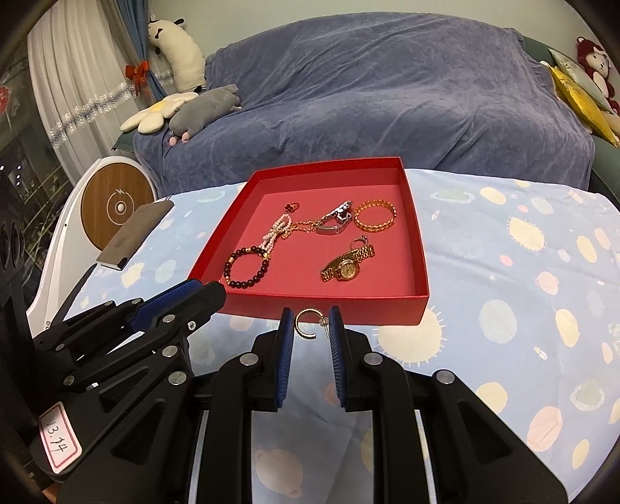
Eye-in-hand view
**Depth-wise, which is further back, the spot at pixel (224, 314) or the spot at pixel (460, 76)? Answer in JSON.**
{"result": "spot at pixel (460, 76)"}

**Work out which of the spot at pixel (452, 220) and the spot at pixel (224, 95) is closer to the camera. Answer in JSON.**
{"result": "spot at pixel (452, 220)"}

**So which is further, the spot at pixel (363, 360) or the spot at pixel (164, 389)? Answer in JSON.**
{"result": "spot at pixel (363, 360)"}

